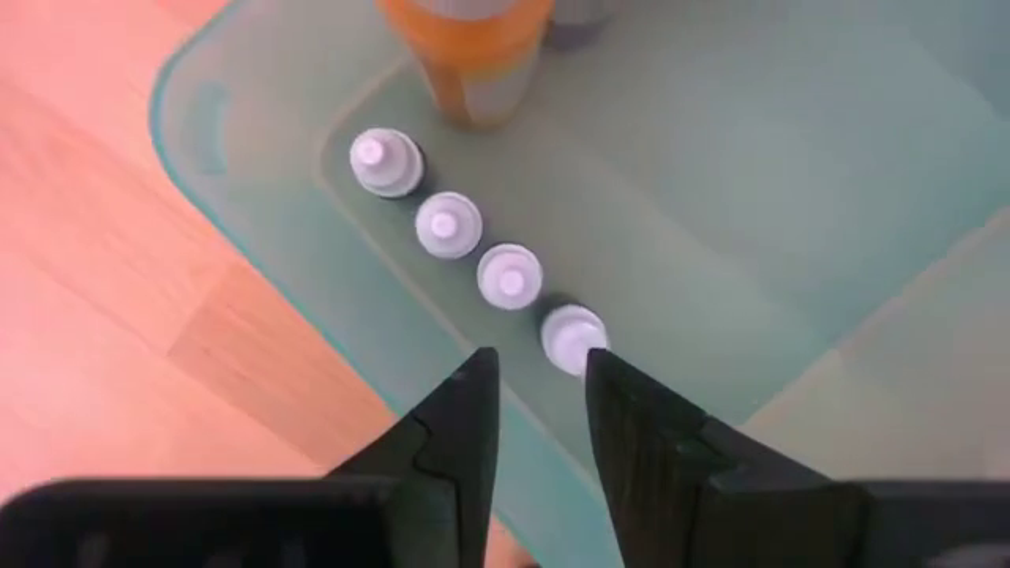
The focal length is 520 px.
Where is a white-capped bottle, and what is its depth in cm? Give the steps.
Position in the image: (387, 158)
Opposite edges: (362, 186), (409, 139)
Span in the image = √((409 - 362)² + (186 - 139)²) = 66 px
Real span ≈ 1.8 cm
Depth = focal length · real span / span in the image = 520 · 1.8 / 66 = 14.2 cm
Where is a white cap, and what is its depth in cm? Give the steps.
Position in the image: (447, 221)
Opposite edges: (415, 224), (482, 224)
Span in the image = 482 - 415 = 67 px
Real span ≈ 1.8 cm
Depth = focal length · real span / span in the image = 520 · 1.8 / 67 = 14.0 cm
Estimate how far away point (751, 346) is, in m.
0.176
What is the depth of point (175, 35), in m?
0.160
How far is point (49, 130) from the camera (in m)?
0.163
